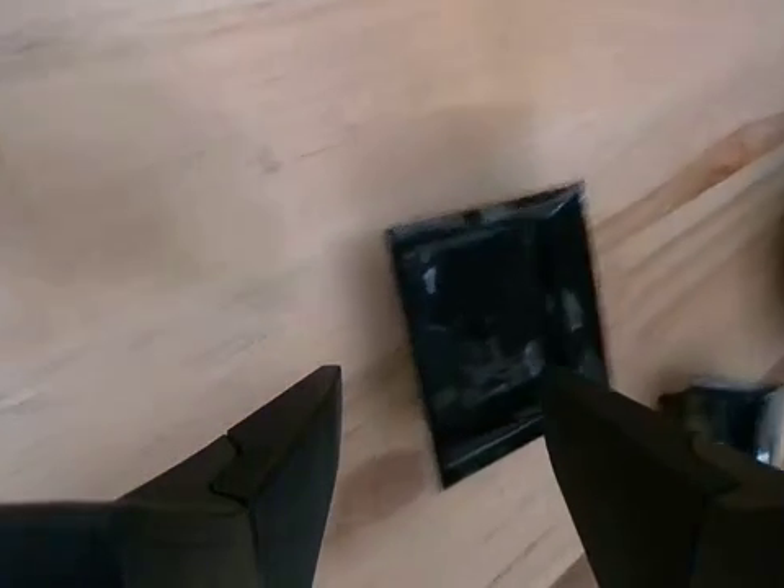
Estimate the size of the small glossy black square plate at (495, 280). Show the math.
Physical size ≈ 6.2 cm
Opposite edges: (483, 208), (535, 438)
Size in the image = √((535 - 483)² + (438 - 208)²) = 236 px
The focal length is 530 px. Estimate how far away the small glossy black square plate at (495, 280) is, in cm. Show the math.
Distance = focal length · physical size / size in the image = 530 · 6.2 / 236 = 13.9 cm
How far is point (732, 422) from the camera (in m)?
0.186
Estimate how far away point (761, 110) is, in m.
0.215
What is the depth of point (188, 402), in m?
0.109
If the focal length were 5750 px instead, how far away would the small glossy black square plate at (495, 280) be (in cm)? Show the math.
Distance = focal length · physical size / size in the image = 5750 · 6.2 / 236 = 151.1 cm
